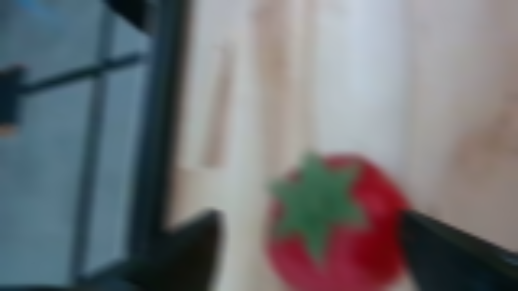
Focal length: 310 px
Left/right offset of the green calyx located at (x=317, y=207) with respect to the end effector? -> Right 0.5 cm.
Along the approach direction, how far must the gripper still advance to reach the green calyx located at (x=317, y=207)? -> Approx. 1.6 cm.
